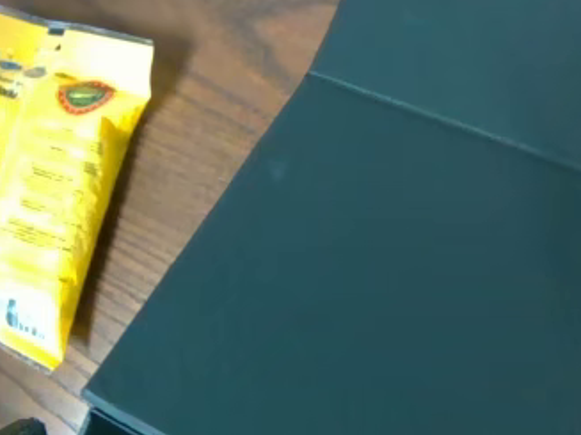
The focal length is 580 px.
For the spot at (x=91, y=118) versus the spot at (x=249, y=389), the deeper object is the spot at (x=91, y=118).
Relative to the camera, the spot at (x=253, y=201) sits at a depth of 9.7 inches.
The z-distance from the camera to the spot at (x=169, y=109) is 12.2 inches.
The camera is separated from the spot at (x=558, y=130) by 10.0 inches.
